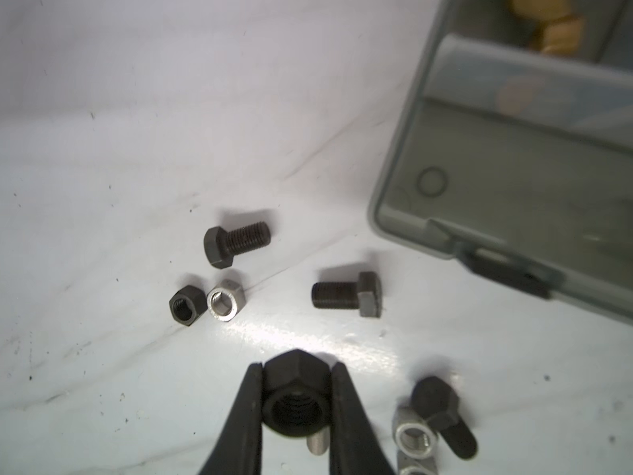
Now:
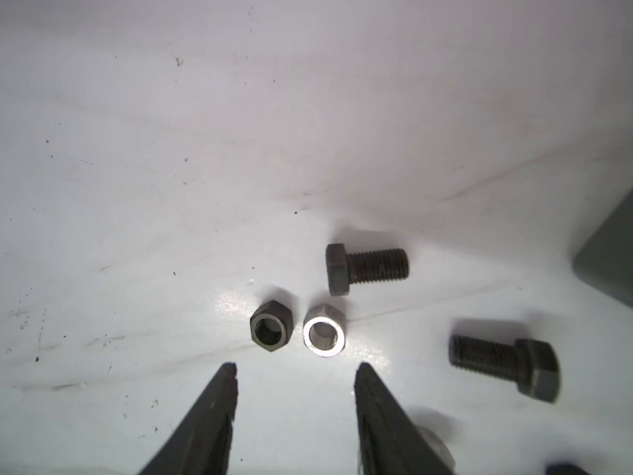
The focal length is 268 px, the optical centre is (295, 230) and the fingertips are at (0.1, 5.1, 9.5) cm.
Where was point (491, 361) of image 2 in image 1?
[335, 296]
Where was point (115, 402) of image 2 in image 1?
[93, 403]
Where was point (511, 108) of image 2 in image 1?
[314, 97]
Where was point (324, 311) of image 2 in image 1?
[220, 284]
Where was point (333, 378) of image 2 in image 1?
[245, 341]
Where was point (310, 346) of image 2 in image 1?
[214, 315]
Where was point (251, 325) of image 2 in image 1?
[171, 307]
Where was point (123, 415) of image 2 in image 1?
[100, 413]
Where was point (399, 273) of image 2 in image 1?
[259, 240]
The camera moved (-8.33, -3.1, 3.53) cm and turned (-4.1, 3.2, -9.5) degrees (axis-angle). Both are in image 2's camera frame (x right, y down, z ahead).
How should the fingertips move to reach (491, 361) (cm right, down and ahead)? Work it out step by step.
In image 1: (335, 296)
Lens distortion: small
With the camera's turn undone = (335, 296) rotated by (4.1, -3.2, 9.5) degrees = (310, 280)
Shift in x = 310 − 491 = -181 px
Pixels from centre = 310 − 295 = 15 px
Depth = (focal length × move right − pixels from centre × move ahead) ÷ shift = (268 × (-8.33) − 15 × 3.53) ÷ (-181) = (-2232.44 − 52.95) ÷ (-181) = -2285.39 ÷ (-181) = 12.6 cm
Right of the camera ≈ 9.3 cm
Down from the camera ≈ 5.8 cm
From the fingertips = (right, down, depth) − fingertips = (9.3, 5.8, 12.6) − (0.1, 5.1, 9.5) = (9.2, 0.7, 3.1) cm
Between the fingers? no
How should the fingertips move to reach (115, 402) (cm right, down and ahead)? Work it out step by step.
In image 1: (93, 403)
Lens distortion: small
With the camera's turn undone = (93, 403) rotated by (4.1, -3.2, 9.5) degrees = (52, 348)
Shift in x = 52 − 115 = -63 px
Pixels from centre = 52 − 295 = -243 px
Depth = (focal length × move right − pixels from centre × move ahead) ÷ shift = (268 × (-8.33) − (-243) × 3.53) ÷ (-63) = (-2232.44 − (-857.79)) ÷ (-63) = -1374.65 ÷ (-63) = 21.8 cm
Right of the camera ≈ -14.7 cm
Down from the camera ≈ 13.2 cm
From the fingertips = (right, down, depth) − fingertips = (-14.7, 13.2, 21.8) − (0.1, 5.1, 9.5) = (-14.8, 8.1, 12.3) cm
Between the fingers? no
